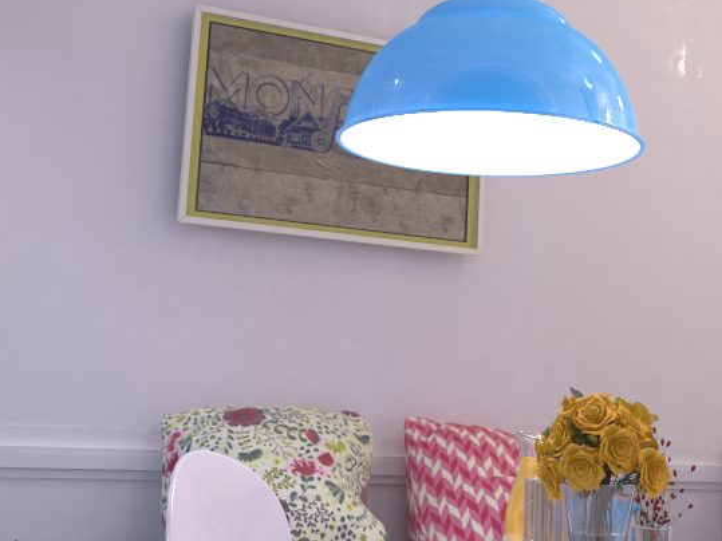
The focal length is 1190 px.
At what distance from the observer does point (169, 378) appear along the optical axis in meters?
3.31

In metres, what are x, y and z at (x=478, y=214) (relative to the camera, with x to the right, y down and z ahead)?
(0.37, -0.17, 3.69)

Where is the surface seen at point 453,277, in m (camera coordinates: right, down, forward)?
(0.29, 0.02, 3.71)

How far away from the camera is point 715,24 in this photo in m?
4.25

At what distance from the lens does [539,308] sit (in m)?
3.84

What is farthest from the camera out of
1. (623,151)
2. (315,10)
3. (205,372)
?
(315,10)

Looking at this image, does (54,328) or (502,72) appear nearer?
(502,72)

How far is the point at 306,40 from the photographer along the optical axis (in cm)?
349

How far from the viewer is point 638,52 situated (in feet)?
13.4

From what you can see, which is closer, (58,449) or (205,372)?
(58,449)

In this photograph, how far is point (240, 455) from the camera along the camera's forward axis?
3.03m

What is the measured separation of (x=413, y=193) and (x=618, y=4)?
3.65ft

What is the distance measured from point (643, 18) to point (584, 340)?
117cm

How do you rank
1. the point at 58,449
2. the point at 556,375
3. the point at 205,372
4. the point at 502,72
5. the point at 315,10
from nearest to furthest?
the point at 502,72 < the point at 58,449 < the point at 205,372 < the point at 315,10 < the point at 556,375

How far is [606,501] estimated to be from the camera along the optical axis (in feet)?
6.41

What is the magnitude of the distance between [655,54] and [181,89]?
173cm

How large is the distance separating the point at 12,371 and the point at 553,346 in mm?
1689

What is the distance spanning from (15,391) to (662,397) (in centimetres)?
211

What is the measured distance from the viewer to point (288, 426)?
315cm

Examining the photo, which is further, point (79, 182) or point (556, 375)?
point (556, 375)

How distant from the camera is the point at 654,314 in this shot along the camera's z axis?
4.03 meters

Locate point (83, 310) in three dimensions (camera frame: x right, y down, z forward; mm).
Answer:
(-746, 105, 3225)

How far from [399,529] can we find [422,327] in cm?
60
